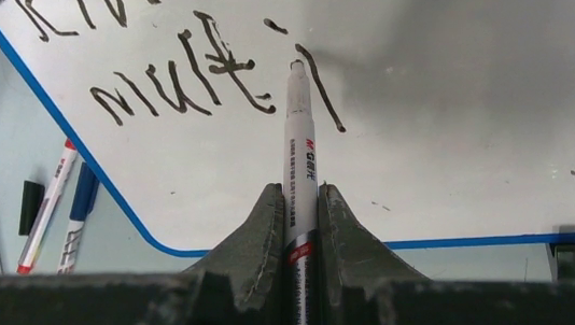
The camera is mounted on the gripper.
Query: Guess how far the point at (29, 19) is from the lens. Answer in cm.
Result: 18.9 centimeters.
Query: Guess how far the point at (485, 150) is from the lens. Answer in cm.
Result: 18.5 centimeters.
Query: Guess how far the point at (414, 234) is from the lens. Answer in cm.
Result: 22.5 centimeters.
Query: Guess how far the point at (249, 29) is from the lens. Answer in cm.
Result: 17.1 centimeters.
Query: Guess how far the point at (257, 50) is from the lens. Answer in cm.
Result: 17.6 centimeters.
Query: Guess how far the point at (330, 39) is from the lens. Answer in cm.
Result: 16.7 centimeters.
